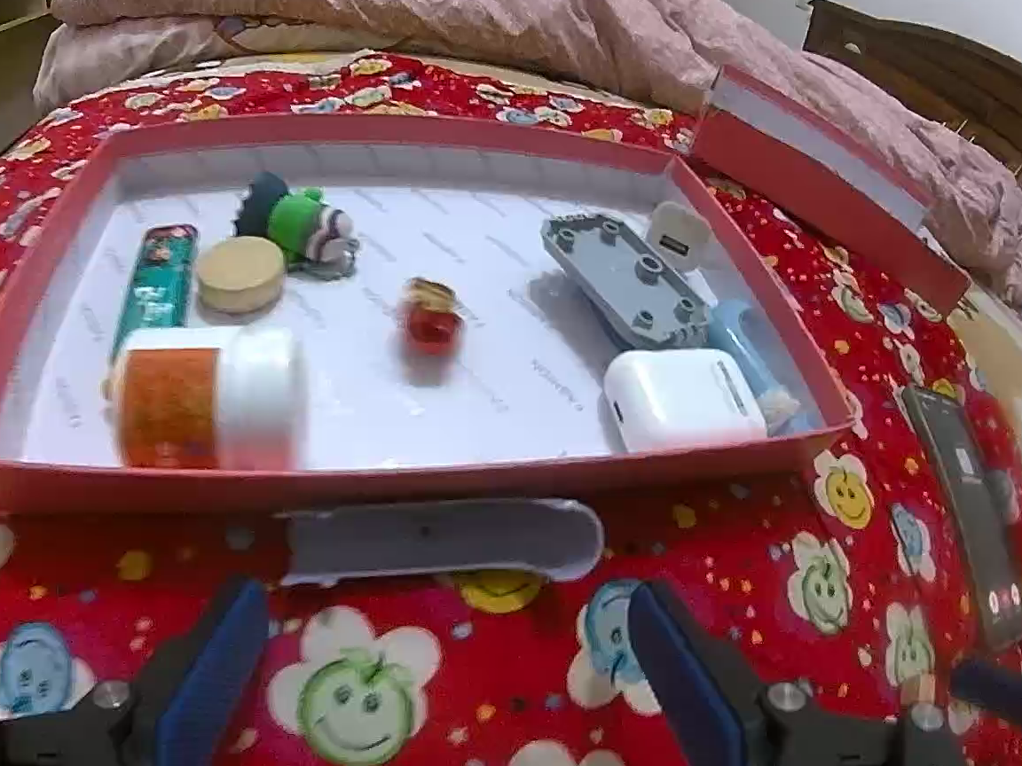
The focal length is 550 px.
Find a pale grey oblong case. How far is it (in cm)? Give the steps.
Position in the image: (442, 542)
Edges: (289, 543), (603, 538)
Apparent span = √((603 − 289)² + (543 − 538)²) = 314 px
Actual span ≈ 7.8 cm
Distance from the camera = focal length × actual span ÷ apparent span = 550 × 7.8 ÷ 314 = 13.7 cm
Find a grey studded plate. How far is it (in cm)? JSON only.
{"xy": [632, 285], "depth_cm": 18.7}
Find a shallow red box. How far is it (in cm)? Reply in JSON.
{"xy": [380, 484], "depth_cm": 11.8}
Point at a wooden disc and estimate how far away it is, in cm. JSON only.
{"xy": [242, 273], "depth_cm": 16.7}
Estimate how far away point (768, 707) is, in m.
0.067
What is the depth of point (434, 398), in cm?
16.6
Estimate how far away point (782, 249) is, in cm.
27.9
